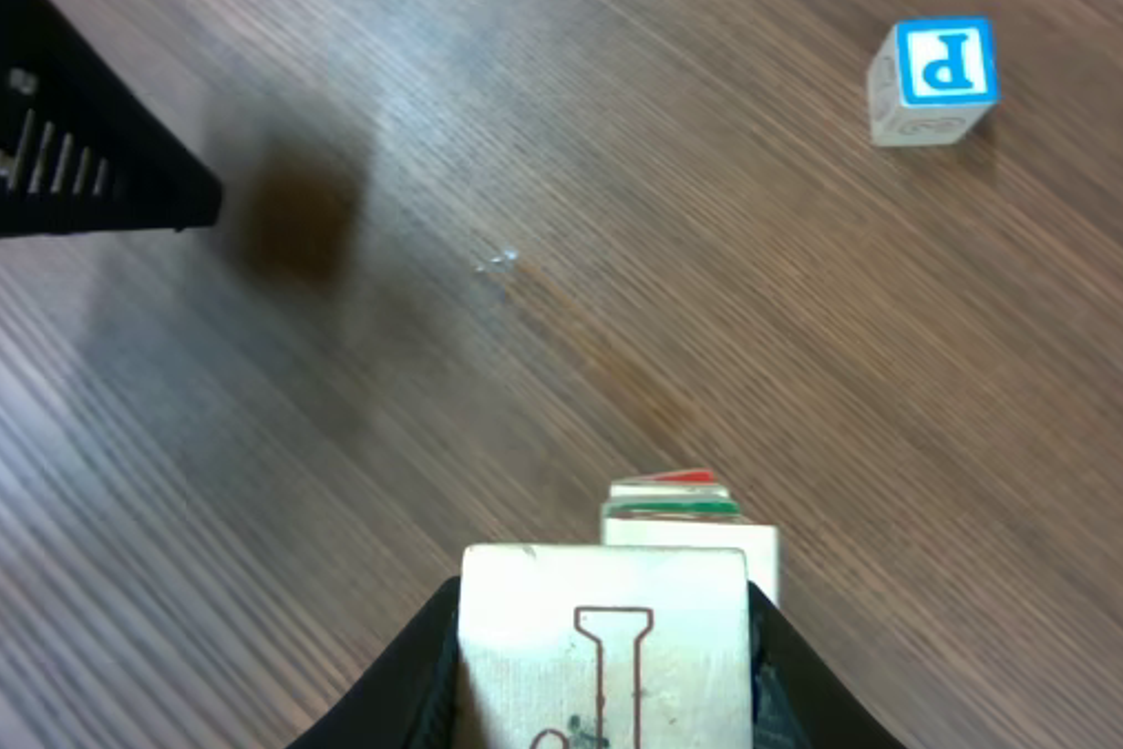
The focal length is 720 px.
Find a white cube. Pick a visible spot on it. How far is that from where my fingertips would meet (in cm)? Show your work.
Where the fingertips would meet: at (602, 614), depth ≈ 9.5 cm
White cube: at (933, 89), depth ≈ 22.6 cm
Ahead = object depth - fingertip depth = 22.6 - 9.5 = 13.1 cm
Right of the fingertips ≈ 10.4 cm
Down from the fingertips ≈ -11.7 cm
Total distance = √(ahead² + right² + down²) = √(13.1² + 10.4² + (-11.7)²) = 20.4 cm
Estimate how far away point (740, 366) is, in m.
0.25
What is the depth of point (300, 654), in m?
0.24
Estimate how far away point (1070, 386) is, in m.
0.24
